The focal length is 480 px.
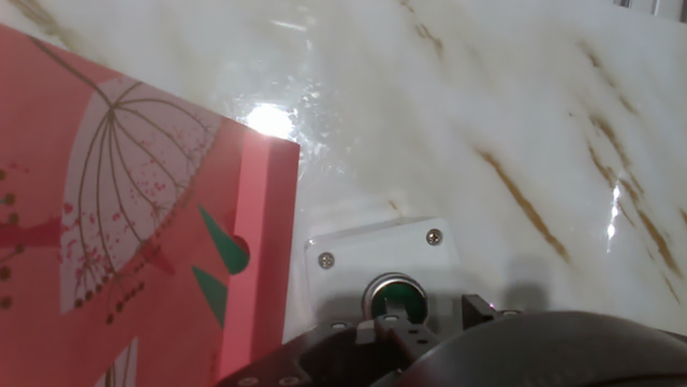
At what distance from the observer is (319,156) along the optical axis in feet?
0.988

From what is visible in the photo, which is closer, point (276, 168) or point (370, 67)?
point (276, 168)

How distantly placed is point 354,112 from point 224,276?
0.414 ft

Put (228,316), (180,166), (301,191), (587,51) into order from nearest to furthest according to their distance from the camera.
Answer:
(180,166) < (228,316) < (301,191) < (587,51)

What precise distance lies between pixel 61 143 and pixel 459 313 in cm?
17.7

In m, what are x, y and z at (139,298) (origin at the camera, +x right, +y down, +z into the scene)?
(-0.088, 0.043, 0.203)

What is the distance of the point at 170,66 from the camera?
0.294 m

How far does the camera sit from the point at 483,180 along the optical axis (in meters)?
0.310

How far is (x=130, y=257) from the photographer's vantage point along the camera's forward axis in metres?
0.197

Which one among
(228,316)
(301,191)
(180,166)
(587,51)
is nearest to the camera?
(180,166)

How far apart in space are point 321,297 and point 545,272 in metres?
0.163

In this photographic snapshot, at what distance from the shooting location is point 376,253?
22.8 centimetres

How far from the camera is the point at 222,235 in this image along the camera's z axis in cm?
25.8

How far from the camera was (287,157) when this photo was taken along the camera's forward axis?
11.30 inches

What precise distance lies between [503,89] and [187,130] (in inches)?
7.84

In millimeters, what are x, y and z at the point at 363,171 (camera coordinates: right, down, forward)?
(8, -15, 303)

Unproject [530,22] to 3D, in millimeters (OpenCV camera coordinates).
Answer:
(117, -113, 318)

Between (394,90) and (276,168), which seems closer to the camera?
(276,168)

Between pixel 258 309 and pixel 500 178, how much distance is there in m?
0.170

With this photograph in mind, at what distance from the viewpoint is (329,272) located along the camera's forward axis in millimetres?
226

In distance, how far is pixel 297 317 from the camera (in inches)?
11.59

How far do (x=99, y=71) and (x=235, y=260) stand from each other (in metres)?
0.123

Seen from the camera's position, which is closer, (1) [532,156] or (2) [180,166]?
(2) [180,166]
